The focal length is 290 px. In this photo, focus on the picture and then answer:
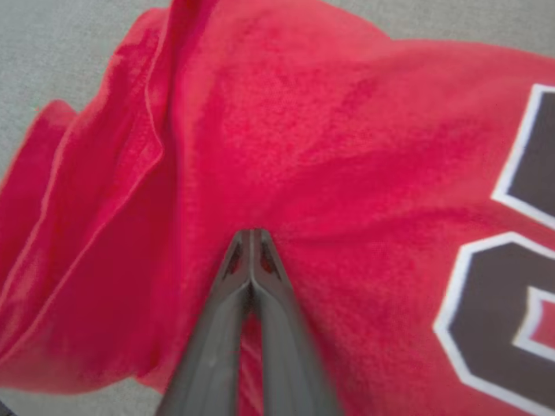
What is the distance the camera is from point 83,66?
0.162 m

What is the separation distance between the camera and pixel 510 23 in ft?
0.434

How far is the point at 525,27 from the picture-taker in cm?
13.1

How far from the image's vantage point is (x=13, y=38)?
0.605 ft

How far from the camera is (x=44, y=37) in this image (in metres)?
0.178

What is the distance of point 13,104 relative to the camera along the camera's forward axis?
163 mm

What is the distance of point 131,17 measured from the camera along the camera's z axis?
168 mm

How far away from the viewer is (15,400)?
11.8 cm
